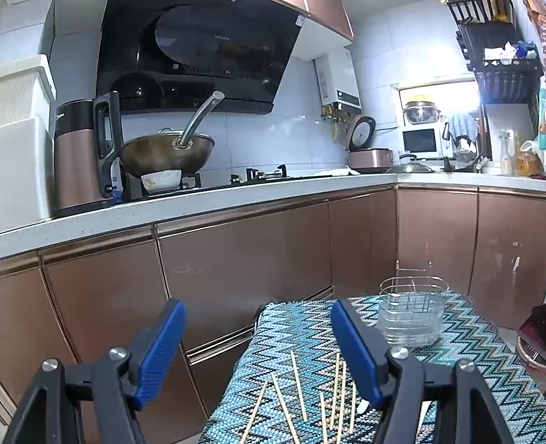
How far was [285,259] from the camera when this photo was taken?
73.6 centimetres

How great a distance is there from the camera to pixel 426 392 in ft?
0.212

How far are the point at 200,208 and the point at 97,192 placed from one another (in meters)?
0.238

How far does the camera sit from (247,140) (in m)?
1.287

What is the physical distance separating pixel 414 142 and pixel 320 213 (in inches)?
48.29

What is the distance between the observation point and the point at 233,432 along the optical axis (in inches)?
11.21

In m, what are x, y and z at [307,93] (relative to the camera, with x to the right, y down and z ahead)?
(0.239, -0.867, 1.551)

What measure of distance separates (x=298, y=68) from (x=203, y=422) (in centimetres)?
192.7

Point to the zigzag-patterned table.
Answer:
[482,374]

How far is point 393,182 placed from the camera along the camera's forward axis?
1.173 meters

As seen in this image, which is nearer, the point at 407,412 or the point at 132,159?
the point at 407,412

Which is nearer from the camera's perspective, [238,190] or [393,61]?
[238,190]

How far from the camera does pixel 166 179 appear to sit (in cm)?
60.5

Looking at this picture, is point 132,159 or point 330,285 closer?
point 132,159

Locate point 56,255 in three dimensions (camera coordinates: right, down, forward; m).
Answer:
(-0.413, 0.058, 0.353)

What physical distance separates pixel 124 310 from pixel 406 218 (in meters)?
1.273

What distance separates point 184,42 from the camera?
70.2 cm

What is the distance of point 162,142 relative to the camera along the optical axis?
0.629 meters
